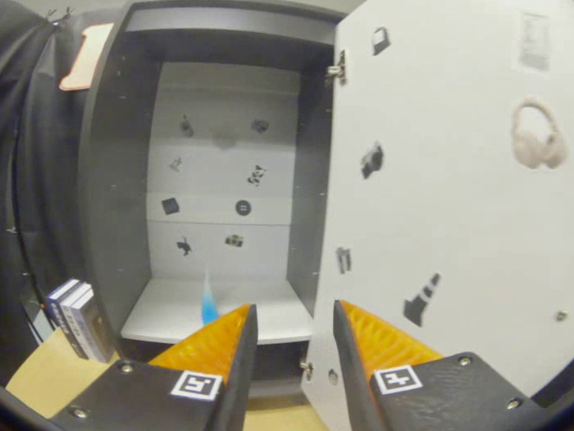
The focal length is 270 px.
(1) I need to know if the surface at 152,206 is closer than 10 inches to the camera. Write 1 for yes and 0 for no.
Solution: 0
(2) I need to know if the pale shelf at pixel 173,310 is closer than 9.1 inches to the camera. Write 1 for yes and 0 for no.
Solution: 0
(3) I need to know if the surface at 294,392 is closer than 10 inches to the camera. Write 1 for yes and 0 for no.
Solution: 0
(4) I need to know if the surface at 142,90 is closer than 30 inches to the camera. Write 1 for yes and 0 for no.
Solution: 1
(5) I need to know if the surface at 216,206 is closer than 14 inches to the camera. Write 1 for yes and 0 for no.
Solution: 0
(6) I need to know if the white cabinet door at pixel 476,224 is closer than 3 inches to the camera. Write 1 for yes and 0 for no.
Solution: 0
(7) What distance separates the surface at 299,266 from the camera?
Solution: That's 22.5 inches.
